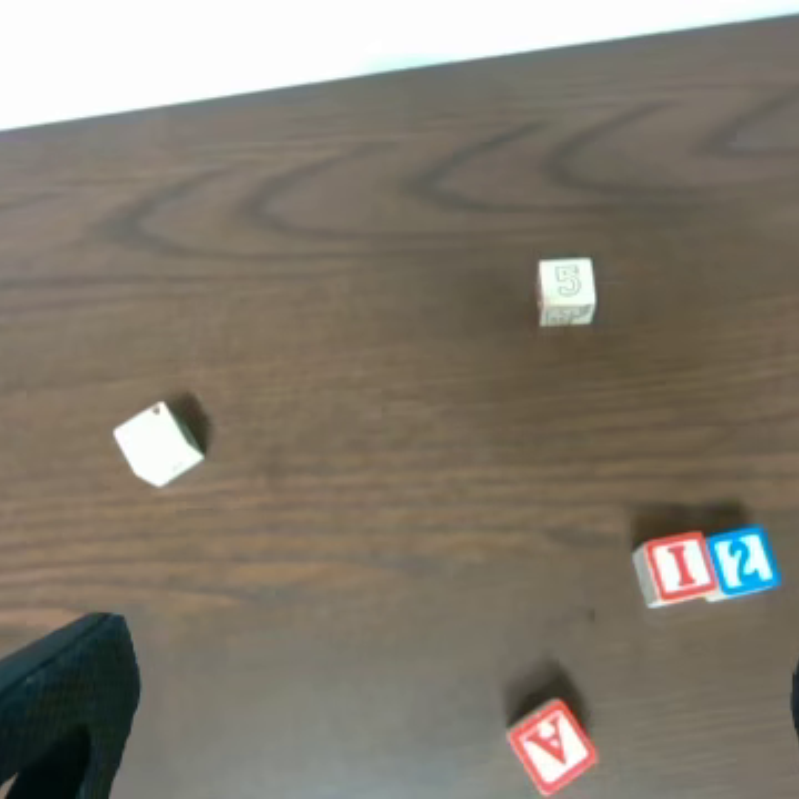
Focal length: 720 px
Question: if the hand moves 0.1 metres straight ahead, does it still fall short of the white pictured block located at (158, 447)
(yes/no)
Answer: Yes

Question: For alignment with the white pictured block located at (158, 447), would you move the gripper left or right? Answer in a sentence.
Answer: From the hand's current position, the white pictured block located at (158, 447) is to the left.

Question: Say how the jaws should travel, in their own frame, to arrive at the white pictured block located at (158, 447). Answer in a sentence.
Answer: In the gripper frame, the offset from the fingertips to the white pictured block located at (158, 447) is 0.160 metres left, 0.119 metres down and 0.262 metres forward.

